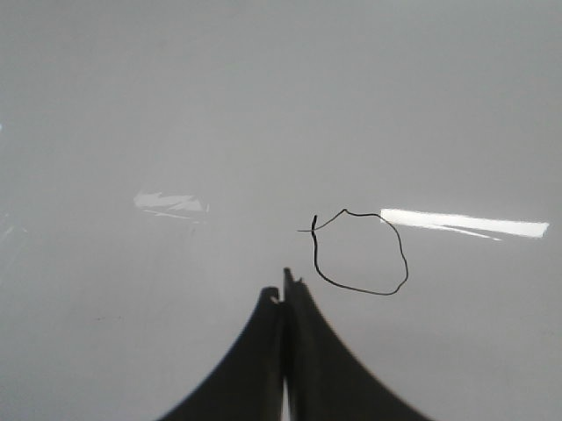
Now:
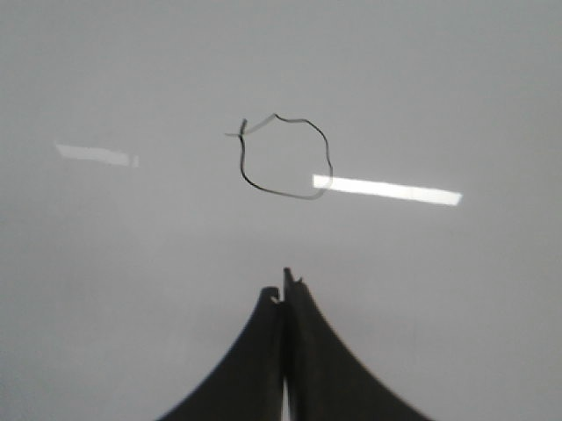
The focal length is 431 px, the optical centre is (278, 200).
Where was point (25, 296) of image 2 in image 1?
[121, 388]
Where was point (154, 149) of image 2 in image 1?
[232, 247]
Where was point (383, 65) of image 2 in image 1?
[452, 157]
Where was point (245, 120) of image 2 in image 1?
[316, 216]
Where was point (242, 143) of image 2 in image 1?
[314, 238]
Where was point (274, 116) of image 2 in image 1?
[344, 211]
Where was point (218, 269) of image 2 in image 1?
hidden
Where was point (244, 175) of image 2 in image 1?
[318, 270]
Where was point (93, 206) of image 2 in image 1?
[179, 302]
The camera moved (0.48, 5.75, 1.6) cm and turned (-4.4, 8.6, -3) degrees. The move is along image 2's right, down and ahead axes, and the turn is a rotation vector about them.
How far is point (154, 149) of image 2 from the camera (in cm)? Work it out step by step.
Same point in image 1: (232, 247)
Lens distortion: small
Without the rotation = (232, 247) rotated by (4.4, -8.6, 3) degrees = (164, 210)
Disparity in y = 210 - 149 = 61 px
Pixels from centre = 210 - 200 = 10 px
Depth = (focal length × move down - pixels from centre × move ahead) / disparity = (431 × 5.75 - 10 × 1.6) / 61 = (2478.25 - 16) / 61 = 2462.25 / 61 = 40.4 cm
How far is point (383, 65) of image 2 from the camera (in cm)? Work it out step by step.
Same point in image 1: (452, 157)
Lens distortion: small
Without the rotation = (452, 157) rotated by (4.4, -8.6, 3) degrees = (385, 133)
Disparity in y = 133 - 65 = 68 px
Pixels from centre = 133 - 200 = -67 px
Depth = (focal length × move down - pixels from centre × move ahead) / disparity = (431 × 5.75 - (-67) × 1.6) / 68 = (2478.25 - (-107.2)) / 68 = 2585.45 / 68 = 38.0 cm
